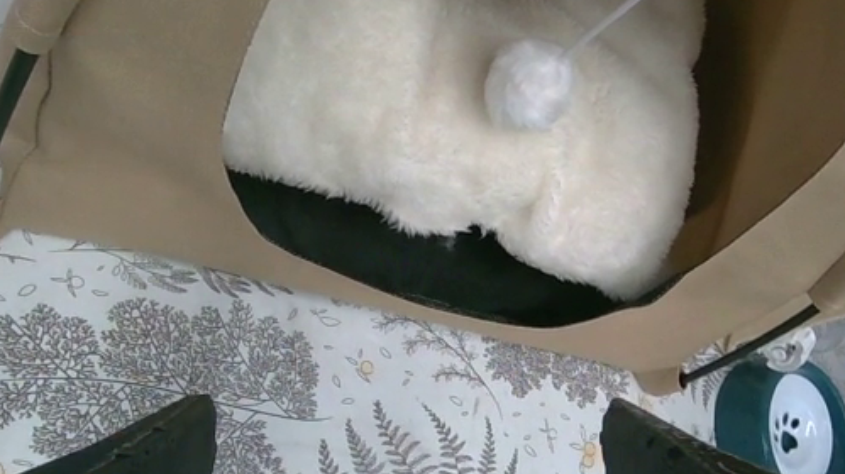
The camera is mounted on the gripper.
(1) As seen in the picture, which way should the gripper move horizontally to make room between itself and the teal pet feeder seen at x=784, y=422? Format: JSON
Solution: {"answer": "left"}
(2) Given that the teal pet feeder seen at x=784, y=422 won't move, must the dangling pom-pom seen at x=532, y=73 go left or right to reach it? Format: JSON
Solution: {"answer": "right"}
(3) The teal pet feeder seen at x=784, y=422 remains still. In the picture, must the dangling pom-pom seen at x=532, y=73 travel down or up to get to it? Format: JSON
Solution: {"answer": "down"}
